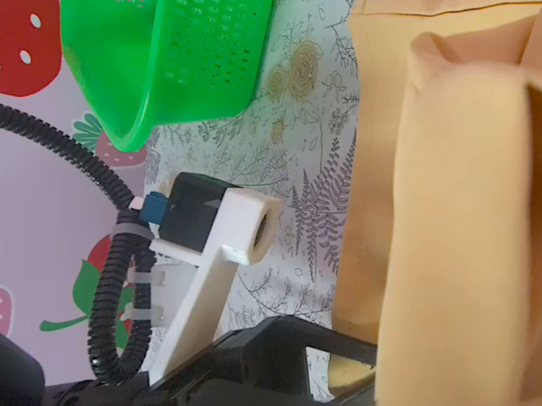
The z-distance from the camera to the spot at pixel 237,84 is 431 mm.
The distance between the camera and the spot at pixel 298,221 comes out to 389 mm.
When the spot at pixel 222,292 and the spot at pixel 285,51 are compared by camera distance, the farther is the spot at pixel 285,51.
